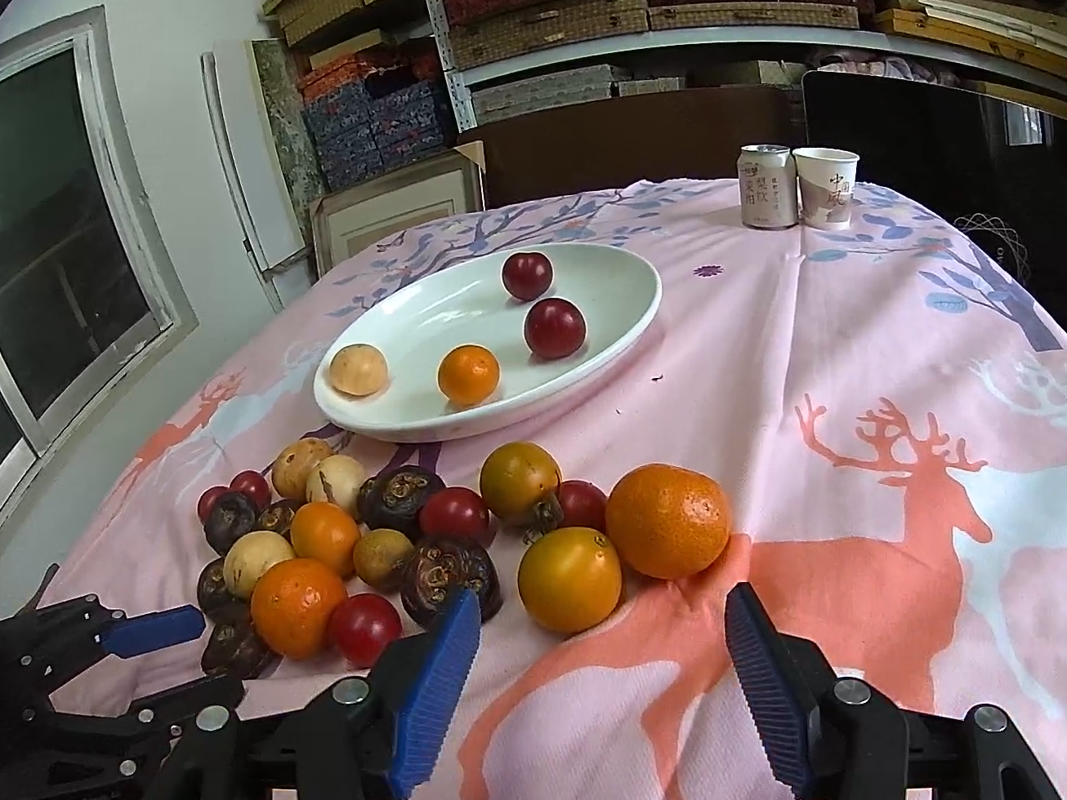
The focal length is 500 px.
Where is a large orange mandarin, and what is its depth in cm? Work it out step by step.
Position in the image: (670, 520)
Opposite edges: (605, 506), (729, 539)
Apparent size = √((729 - 605)² + (539 - 506)²) = 128 px
Physical size ≈ 4.6 cm
Depth = focal length × physical size / apparent size = 500 × 4.6 / 128 = 18.0 cm
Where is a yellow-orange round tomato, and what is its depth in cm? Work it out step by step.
Position in the image: (569, 579)
Opposite edges: (523, 603), (619, 555)
Apparent size = √((619 - 523)² + (603 - 555)²) = 107 px
Physical size ≈ 3.7 cm
Depth = focal length × physical size / apparent size = 500 × 3.7 / 107 = 17.3 cm
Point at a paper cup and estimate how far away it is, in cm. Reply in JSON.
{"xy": [825, 185], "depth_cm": 42.3}
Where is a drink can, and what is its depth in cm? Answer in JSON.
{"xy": [766, 185], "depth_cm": 44.8}
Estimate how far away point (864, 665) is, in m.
0.145
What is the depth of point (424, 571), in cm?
18.8
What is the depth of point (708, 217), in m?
0.526
